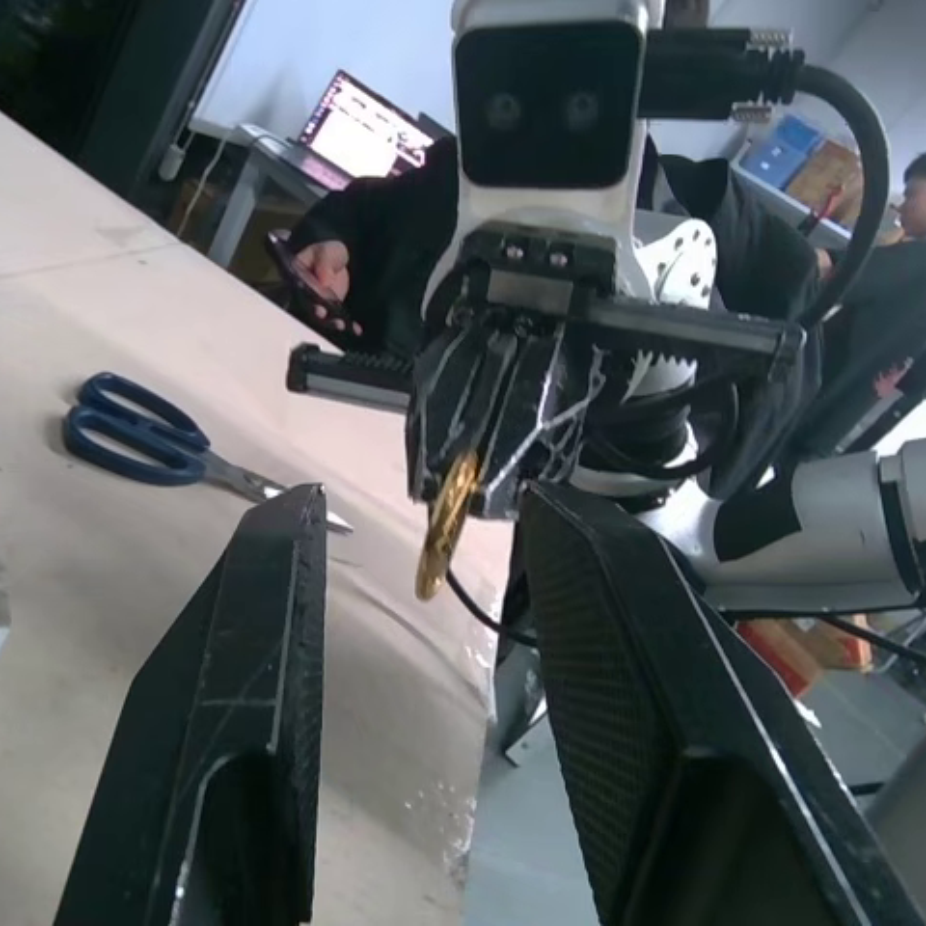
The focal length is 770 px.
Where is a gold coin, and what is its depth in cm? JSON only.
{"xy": [450, 510], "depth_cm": 11.3}
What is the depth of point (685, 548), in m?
0.34
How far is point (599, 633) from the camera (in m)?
0.07
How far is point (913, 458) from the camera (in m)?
0.31
